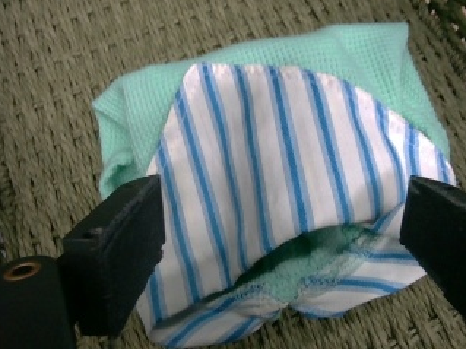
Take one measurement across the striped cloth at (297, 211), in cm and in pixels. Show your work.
Real size ~ 9.8 cm
Edge pixels: (290, 306), (309, 70)
Apparent size = sqrt((309 - 290)**2 + (306 - 70)**2) = 237 px
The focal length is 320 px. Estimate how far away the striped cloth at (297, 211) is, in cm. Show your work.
Distance from the camera = focal length * real size / apparent size = 320 * 9.8 / 237 = 13.2 cm
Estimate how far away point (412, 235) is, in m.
0.091
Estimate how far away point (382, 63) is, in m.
0.143
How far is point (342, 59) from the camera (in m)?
0.141
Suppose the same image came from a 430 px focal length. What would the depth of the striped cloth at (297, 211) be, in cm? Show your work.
Distance from the camera = focal length * real size / apparent size = 430 * 9.8 / 237 = 17.8 cm
